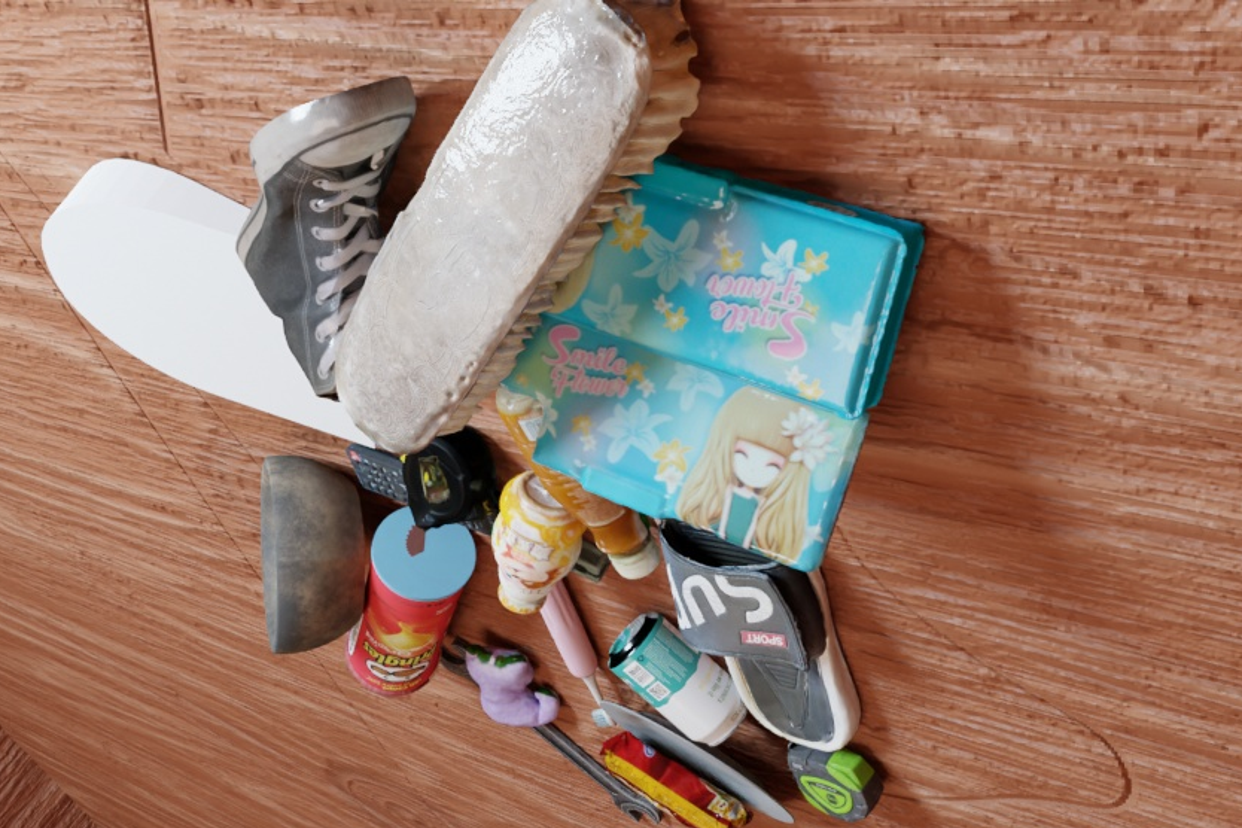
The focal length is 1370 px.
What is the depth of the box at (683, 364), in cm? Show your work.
Edges: (760, 182), (648, 514)
True span across the line of sight ≈ 17.7 cm
Span in pixels = √((760 − 648)² + (514 − 182)²) = 350 px
Depth = focal length × true span ÷ span in pixels = 1370 × 17.7 ÷ 350 = 69.3 cm
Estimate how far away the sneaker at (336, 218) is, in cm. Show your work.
Edges: (400, 76), (318, 395)
True span across the line of sight ≈ 18.5 cm
Span in pixels = √((400 − 318)² + (395 − 76)²) = 329 px
Depth = focal length × true span ÷ span in pixels = 1370 × 18.5 ÷ 329 = 77.0 cm
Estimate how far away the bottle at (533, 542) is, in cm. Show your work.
Edges: (539, 478), (507, 610)
True span across the line of sight ≈ 9.4 cm
Span in pixels = √((539 − 507)² + (610 − 478)²) = 136 px
Depth = focal length × true span ÷ span in pixels = 1370 × 9.4 ÷ 136 = 94.7 cm
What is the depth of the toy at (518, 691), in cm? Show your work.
Edges: (475, 646), (539, 727)
True span across the line of sight ≈ 9.2 cm
Span in pixels = √((539 − 475)² + (727 − 646)²) = 103 px
Depth = focal length × true span ÷ span in pixels = 1370 × 9.2 ÷ 103 = 122.4 cm
